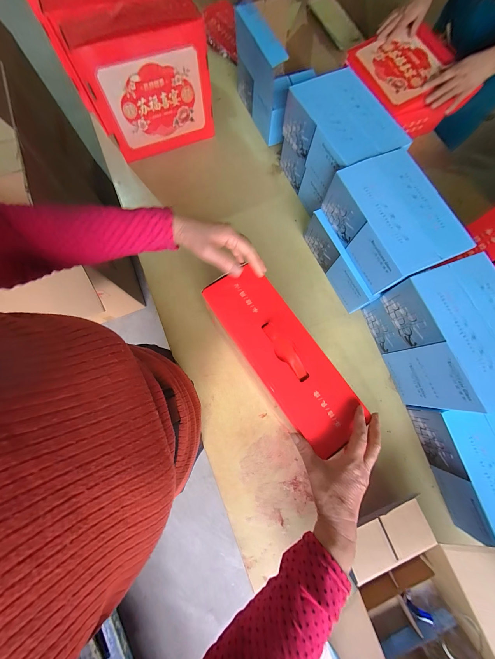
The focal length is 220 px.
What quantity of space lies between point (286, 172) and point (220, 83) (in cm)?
51.2

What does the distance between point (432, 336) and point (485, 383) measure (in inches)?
4.71

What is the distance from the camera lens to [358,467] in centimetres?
30.1

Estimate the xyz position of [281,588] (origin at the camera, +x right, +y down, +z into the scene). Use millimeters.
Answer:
(39, 300, 257)

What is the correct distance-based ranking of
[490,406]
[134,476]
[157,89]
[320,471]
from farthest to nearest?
[157,89] → [490,406] → [320,471] → [134,476]

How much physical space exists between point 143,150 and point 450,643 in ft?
4.825

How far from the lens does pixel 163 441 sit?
0.255 m

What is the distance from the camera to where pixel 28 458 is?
147 mm

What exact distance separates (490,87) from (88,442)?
1410 millimetres

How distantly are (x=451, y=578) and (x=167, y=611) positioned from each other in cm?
115.5

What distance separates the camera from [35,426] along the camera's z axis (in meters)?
0.158

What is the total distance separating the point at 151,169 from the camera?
2.600ft

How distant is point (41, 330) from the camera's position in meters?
0.207

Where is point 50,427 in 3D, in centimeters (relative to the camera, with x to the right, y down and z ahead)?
(-14.7, 7.3, 16.6)

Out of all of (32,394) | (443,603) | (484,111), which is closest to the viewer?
(32,394)

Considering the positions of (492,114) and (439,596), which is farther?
(492,114)

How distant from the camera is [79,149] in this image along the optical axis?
4.435 ft

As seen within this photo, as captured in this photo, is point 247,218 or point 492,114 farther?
point 492,114

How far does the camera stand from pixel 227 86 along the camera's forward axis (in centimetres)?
88.2

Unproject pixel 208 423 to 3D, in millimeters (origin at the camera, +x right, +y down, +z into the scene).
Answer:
(-105, 253, 597)

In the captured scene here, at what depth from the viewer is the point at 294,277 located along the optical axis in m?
0.727

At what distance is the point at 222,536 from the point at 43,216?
4.743 ft

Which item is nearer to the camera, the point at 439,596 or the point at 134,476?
the point at 134,476
